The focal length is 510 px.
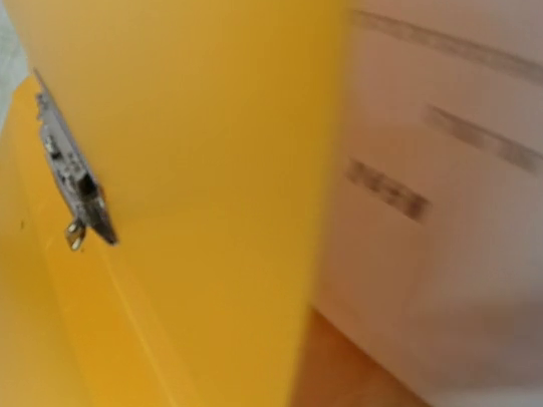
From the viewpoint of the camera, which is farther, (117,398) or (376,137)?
(117,398)

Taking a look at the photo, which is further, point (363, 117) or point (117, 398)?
point (117, 398)

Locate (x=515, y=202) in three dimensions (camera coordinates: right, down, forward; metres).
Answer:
(0.051, 0.000, 0.102)

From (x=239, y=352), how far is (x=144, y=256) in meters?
0.061

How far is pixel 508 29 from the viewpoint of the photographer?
10.8 cm

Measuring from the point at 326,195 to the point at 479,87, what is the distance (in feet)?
0.159

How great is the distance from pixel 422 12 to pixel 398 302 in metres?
0.074

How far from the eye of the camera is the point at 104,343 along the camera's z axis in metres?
0.200

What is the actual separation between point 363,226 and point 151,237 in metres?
0.090

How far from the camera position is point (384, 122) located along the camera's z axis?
0.128 m

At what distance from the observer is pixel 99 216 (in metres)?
0.205

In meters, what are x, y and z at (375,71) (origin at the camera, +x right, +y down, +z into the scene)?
(0.028, -0.035, 0.133)

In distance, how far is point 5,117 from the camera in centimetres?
35.8

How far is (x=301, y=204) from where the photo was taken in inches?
5.62

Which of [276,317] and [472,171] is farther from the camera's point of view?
[276,317]

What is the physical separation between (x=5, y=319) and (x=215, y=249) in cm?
20.2

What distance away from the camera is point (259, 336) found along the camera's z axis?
14.6cm

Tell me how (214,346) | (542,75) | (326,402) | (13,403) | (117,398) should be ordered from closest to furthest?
(542,75) < (326,402) < (214,346) < (117,398) < (13,403)

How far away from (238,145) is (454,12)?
7.6cm

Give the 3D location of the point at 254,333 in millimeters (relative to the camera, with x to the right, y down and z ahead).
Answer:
(-5, 38, 147)

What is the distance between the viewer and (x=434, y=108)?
0.119 metres

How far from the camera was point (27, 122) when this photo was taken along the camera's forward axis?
0.313 metres

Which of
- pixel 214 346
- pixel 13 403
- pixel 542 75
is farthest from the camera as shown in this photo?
pixel 13 403
